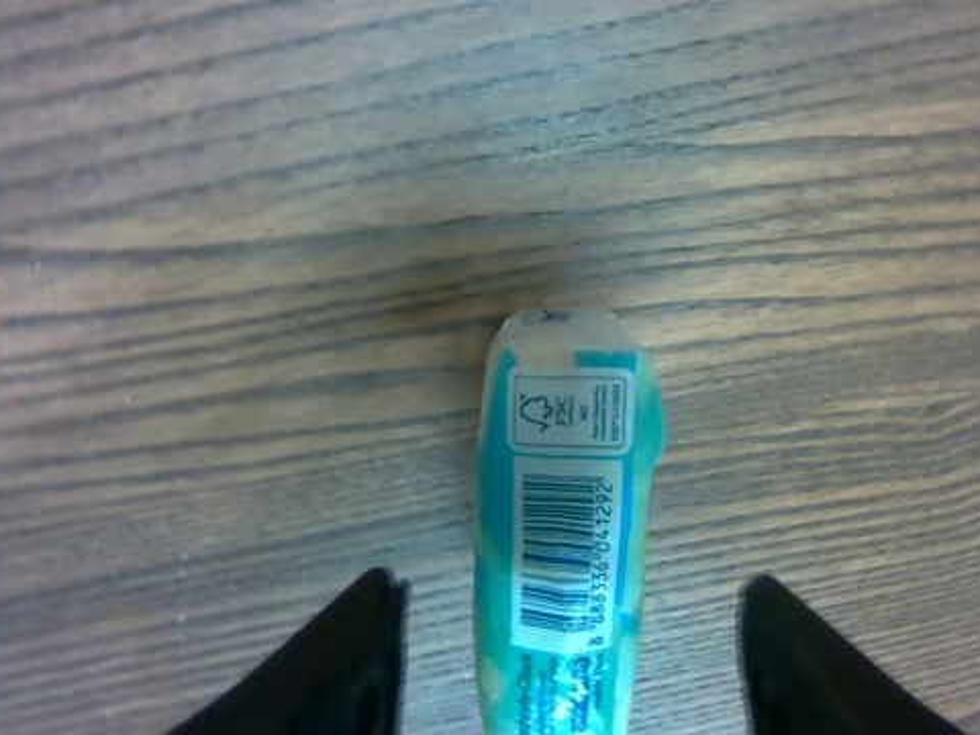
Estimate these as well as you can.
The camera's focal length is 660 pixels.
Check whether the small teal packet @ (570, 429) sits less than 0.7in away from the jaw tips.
no
